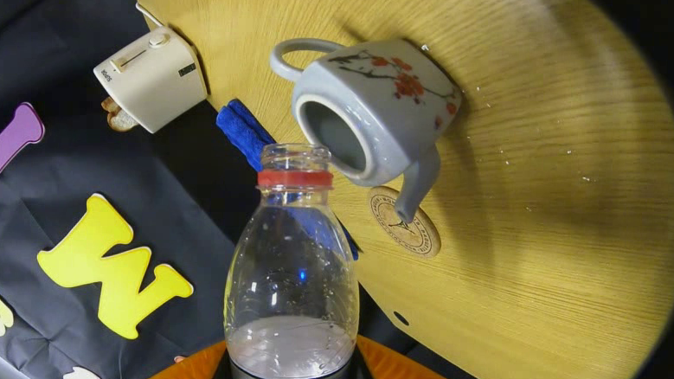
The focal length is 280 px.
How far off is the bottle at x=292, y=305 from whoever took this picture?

Approx. 9.1 cm

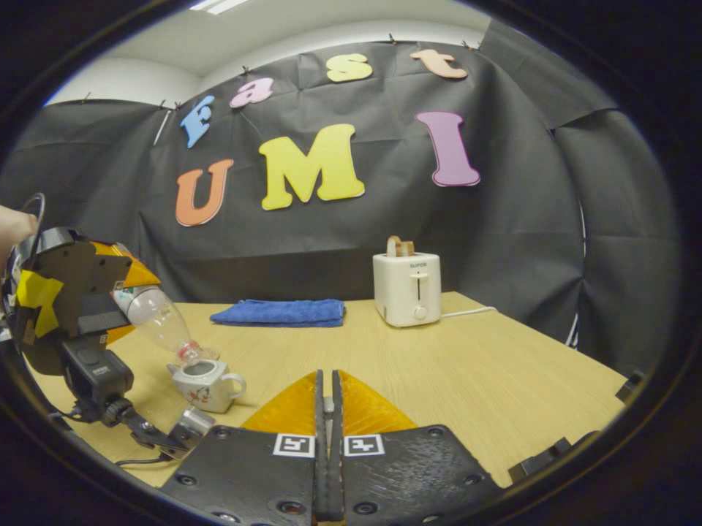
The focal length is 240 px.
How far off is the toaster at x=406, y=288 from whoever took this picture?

Approx. 46.4 cm

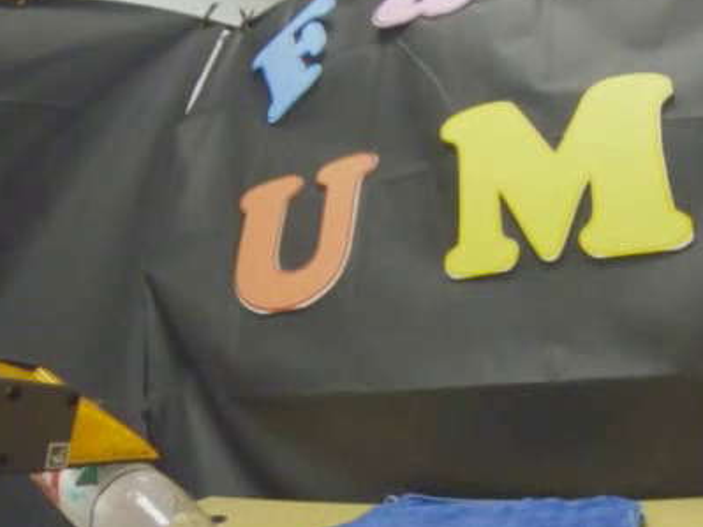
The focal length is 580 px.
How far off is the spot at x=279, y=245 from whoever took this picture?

Approx. 108.5 cm

